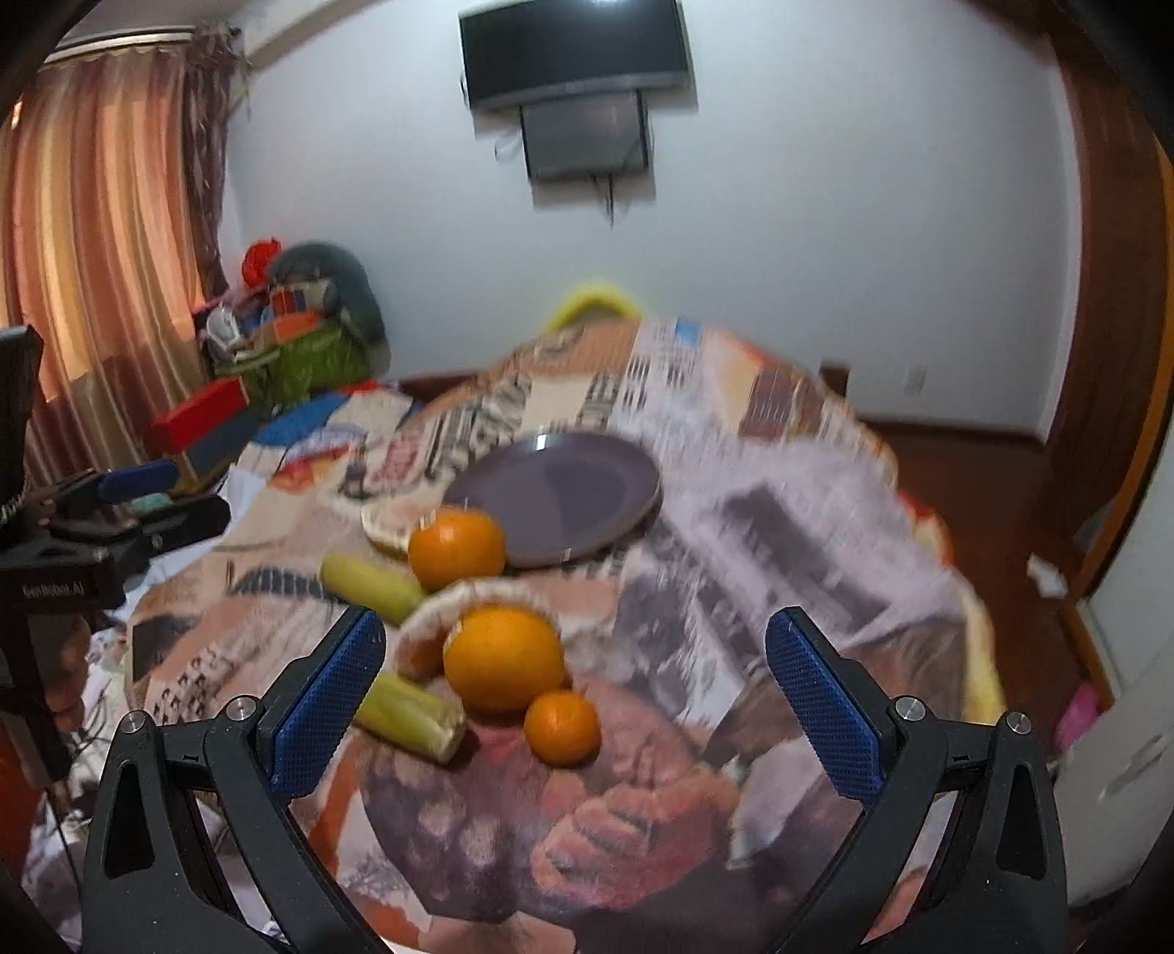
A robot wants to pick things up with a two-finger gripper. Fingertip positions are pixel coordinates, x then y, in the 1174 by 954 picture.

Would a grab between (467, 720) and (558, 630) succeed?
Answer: Yes

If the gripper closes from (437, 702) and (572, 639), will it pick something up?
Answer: Yes

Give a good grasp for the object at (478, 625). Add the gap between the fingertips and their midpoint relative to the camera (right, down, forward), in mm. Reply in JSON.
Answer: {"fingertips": [[465, 715], [566, 638]], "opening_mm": 71, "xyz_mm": [-29, 99, 222]}

